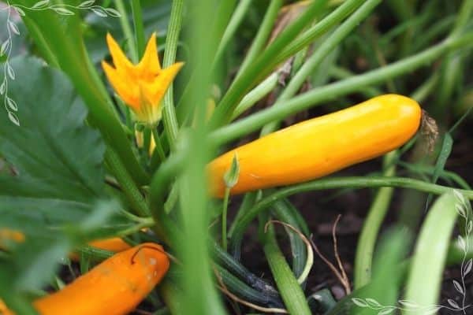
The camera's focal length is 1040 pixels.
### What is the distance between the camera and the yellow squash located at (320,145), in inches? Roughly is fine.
I'd estimate 32 inches.

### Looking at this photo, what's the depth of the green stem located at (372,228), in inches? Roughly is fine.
Somewhere near 39 inches.

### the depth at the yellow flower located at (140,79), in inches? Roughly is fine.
I'd estimate 30 inches.

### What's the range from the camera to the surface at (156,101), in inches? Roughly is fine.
It's 31 inches away.

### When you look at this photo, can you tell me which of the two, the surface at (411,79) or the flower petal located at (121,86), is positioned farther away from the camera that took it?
The surface at (411,79) is further away.

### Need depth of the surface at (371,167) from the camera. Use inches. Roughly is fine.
It's roughly 46 inches from the lens.

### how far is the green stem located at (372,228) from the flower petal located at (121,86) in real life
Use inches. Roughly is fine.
It's about 13 inches.

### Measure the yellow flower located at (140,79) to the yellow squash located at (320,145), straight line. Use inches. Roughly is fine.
They're about 6 inches apart.

